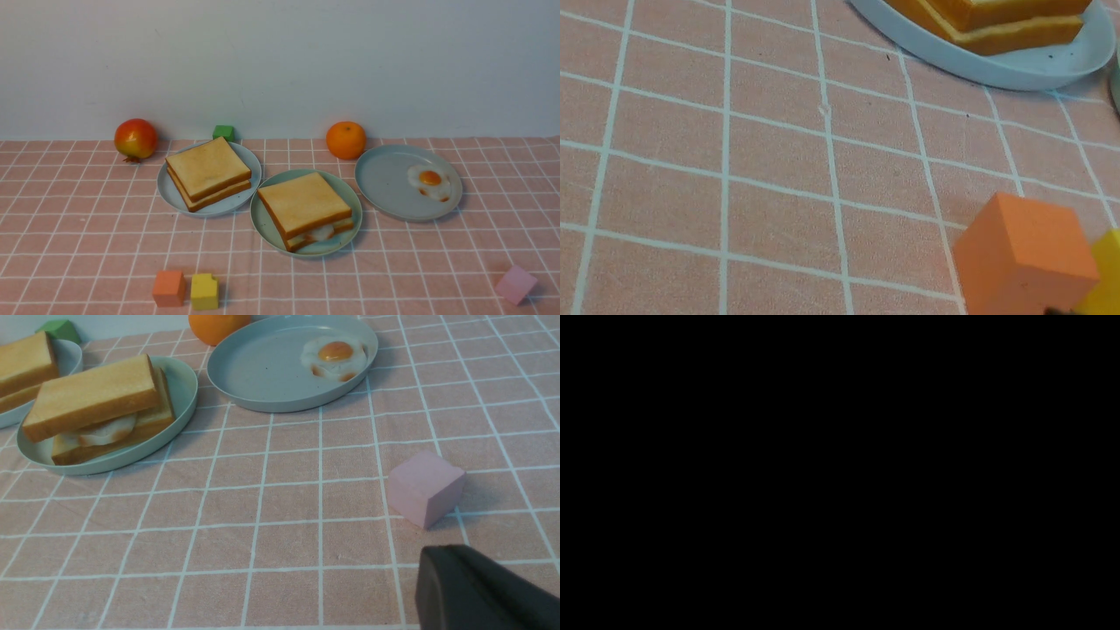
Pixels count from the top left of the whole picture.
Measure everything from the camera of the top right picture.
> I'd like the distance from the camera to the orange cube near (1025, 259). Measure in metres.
0.281
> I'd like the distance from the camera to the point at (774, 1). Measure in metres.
0.403
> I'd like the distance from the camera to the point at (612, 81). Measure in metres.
0.312
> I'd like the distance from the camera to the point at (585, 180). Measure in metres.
0.270
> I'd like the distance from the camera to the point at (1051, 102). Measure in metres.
0.440
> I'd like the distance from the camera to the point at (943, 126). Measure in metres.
0.383
